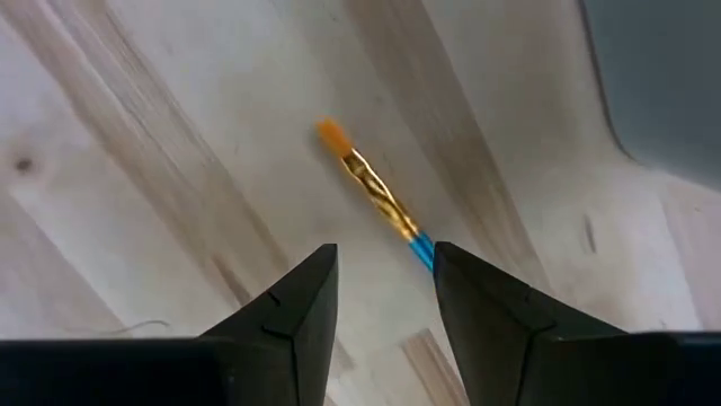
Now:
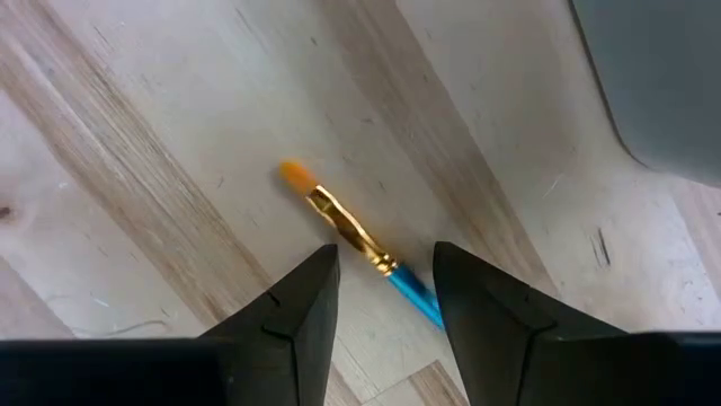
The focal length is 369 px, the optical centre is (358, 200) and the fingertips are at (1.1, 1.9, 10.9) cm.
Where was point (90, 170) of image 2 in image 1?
[110, 129]
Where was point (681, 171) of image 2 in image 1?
[666, 167]
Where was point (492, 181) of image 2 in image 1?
[492, 165]
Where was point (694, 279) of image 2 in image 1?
[669, 269]
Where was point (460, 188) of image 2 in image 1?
[464, 169]
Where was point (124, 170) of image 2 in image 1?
[143, 132]
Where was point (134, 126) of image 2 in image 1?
[154, 88]
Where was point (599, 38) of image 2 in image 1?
[604, 38]
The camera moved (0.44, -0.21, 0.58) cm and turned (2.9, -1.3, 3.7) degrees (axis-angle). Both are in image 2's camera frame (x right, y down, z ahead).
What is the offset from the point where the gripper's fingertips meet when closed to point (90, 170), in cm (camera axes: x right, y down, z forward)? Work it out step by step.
In image 1: (110, 129)
Lens distortion: small
With the camera's turn undone = (110, 129) rotated by (-2.9, 1.3, -3.7) degrees = (120, 165)
Disparity in x = 120 - 90 = 30 px
Pixels from centre = 120 - 358 = -238 px
Depth = (focal length * move right - pixels from centre * move ahead) / disparity = (369 * 0.44 - (-238) * 0.58) / 30 = (162.36 - (-138.04)) / 30 = 300.4 / 30 = 10.0 cm
Right of the camera = (x - centre x) * depth / focal length = (90 - 358) * 10.0 / 369 = -7.3 cm
Down from the camera = (y - centre y) * depth / focal length = (170 - 200) * 10.0 / 369 = -0.8 cm
From the fingertips = (right, down, depth) - fingertips = (-7.3, -0.8, 10.0) - (1.1, 1.9, 10.9) = (-8.4, -2.7, -0.9) cm
Is that point where the fingertips would close? no
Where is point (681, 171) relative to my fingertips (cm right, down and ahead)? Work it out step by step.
In image 1: (666, 167)
Lens distortion: small
With the camera's turn undone = (666, 167) rotated by (-2.9, 1.3, -3.7) degrees = (677, 165)
Disparity in y = 165 - 171 = -6 px, too small to triangulate
Depth ≈ 9.4 cm
Right of the camera ≈ 8.4 cm
Down from the camera ≈ -0.7 cm
From the fingertips = (right, down, depth) - fingertips = (8.4, -0.7, 9.4) - (1.1, 1.9, 10.9) = (7.3, -2.6, -1.5) cm
Is that point where the fingertips would close? no
